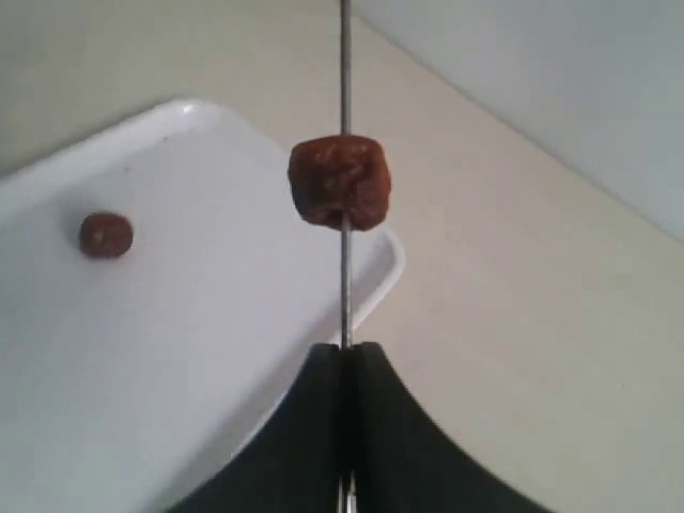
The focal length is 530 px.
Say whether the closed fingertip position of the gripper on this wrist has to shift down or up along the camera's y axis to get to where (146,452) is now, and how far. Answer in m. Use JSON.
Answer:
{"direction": "down", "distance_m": 0.057}

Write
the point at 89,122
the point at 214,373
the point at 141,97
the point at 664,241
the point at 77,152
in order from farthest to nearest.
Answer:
1. the point at 664,241
2. the point at 141,97
3. the point at 89,122
4. the point at 77,152
5. the point at 214,373

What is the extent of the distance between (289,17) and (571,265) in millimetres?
319

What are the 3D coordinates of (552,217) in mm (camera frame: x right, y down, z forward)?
(155, -14, 388)

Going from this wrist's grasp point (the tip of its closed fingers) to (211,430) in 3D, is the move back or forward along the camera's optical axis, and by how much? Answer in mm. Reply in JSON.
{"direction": "forward", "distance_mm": 114}

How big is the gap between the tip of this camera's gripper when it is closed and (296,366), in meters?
0.15

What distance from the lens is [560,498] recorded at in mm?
252

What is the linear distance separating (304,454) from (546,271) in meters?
0.31

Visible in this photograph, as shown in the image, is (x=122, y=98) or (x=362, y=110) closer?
(x=122, y=98)

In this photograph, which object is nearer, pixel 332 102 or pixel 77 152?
pixel 77 152

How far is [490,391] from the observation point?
281mm

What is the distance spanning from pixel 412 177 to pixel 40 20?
0.958 feet

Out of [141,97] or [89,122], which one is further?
[141,97]

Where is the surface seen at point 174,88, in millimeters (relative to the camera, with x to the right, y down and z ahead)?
(-118, -105, 376)

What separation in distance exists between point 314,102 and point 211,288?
18.9cm

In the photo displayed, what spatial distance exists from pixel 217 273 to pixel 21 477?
12.3 cm

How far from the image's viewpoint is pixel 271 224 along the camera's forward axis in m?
0.32

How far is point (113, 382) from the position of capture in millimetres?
238

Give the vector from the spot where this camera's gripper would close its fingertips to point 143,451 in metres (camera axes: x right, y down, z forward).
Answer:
(-0.084, 0.057, 0.103)

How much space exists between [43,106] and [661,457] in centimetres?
41.0

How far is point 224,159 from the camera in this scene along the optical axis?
342mm

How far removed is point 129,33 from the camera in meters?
0.40

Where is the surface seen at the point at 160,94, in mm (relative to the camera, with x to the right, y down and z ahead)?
(-125, -98, 368)

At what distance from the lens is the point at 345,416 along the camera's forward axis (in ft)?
0.35

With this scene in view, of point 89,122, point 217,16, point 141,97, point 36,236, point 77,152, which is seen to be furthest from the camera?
point 217,16

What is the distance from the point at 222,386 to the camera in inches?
9.76

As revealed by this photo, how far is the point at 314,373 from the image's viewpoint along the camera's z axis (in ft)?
0.33
